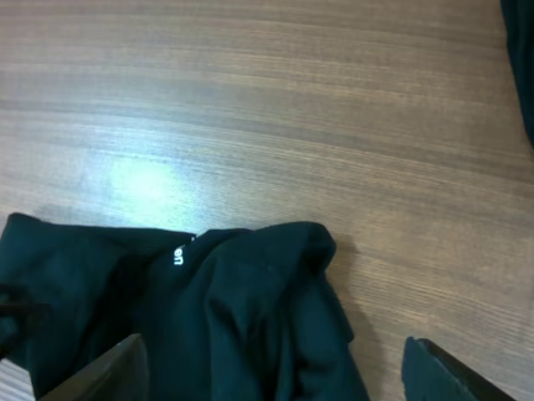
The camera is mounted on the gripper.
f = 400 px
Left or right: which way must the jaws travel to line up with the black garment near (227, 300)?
left
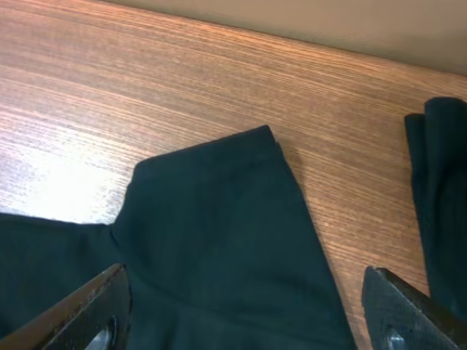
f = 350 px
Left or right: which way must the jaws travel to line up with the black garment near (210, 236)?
left
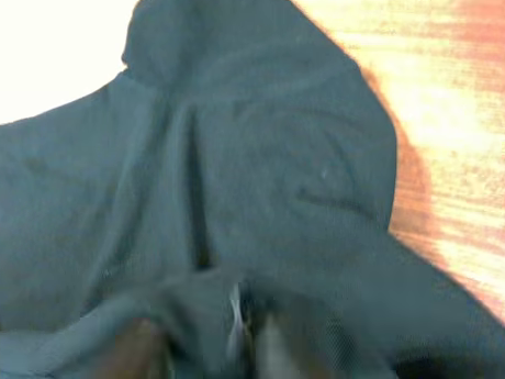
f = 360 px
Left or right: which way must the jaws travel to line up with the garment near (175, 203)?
left
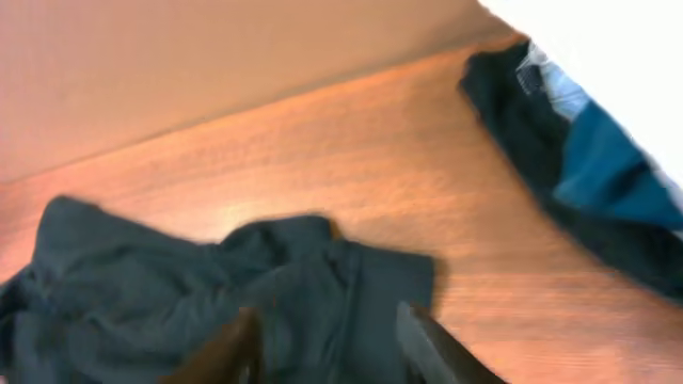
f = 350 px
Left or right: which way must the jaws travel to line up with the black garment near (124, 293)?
left
